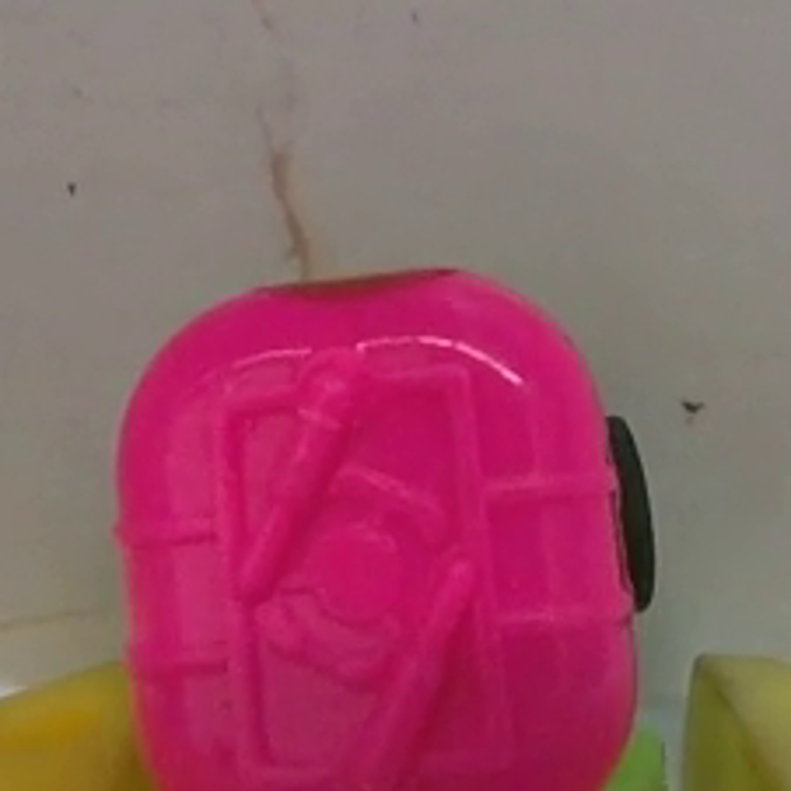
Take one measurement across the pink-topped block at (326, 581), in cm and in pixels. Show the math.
Real size ≈ 2.6 cm
Edge pixels: (128, 604), (622, 549)
Size in pixels = √((622 - 128)² + (604 - 549)²) = 497 px
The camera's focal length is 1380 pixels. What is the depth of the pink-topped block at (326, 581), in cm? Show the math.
Distance = focal length × real size / size in pixels = 1380 × 2.6 / 497 = 7.2 cm
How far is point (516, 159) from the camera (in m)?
0.10
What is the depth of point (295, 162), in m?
0.10
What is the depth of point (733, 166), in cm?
9.9
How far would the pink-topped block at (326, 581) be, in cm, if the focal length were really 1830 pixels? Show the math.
Distance = focal length × real size / size in pixels = 1830 × 2.6 / 497 = 9.6 cm
